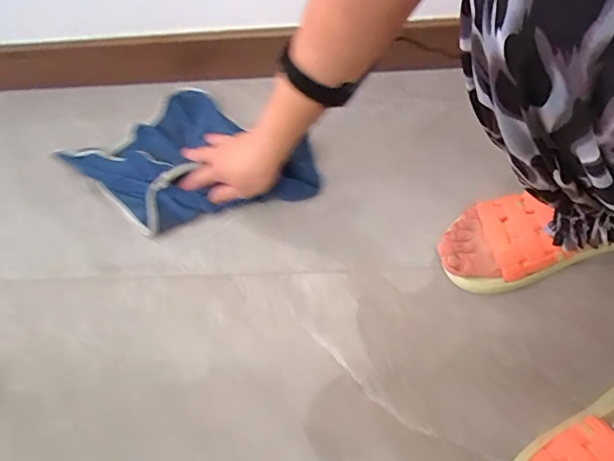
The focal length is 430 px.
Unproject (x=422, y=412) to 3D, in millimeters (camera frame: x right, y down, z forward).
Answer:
(120, 190, 451)

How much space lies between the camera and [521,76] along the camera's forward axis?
18.9 centimetres

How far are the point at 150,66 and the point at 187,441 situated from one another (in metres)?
0.573

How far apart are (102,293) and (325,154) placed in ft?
1.117

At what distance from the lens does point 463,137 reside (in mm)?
619

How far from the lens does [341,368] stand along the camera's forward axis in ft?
1.548

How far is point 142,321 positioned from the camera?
1.675 ft

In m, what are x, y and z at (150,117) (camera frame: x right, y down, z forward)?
(-0.260, -0.187, 0.718)

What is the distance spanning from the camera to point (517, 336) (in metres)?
0.494

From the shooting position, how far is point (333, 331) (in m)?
0.488

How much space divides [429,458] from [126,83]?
0.705 meters

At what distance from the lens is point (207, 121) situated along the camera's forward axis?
62.1 cm

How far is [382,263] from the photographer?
53.5 centimetres

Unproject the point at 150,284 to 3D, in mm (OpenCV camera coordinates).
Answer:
(-192, 66, 532)

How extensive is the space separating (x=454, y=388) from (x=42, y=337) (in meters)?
0.469

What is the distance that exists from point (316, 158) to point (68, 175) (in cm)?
34.1

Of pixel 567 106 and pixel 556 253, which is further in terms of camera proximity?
pixel 556 253

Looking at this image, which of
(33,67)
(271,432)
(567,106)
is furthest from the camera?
(33,67)

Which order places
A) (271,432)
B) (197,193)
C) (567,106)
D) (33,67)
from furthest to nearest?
1. (33,67)
2. (197,193)
3. (271,432)
4. (567,106)

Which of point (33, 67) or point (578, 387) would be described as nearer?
point (578, 387)

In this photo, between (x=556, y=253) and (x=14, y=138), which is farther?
(x=14, y=138)

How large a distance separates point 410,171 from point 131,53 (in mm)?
465

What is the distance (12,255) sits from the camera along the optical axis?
1.844 ft
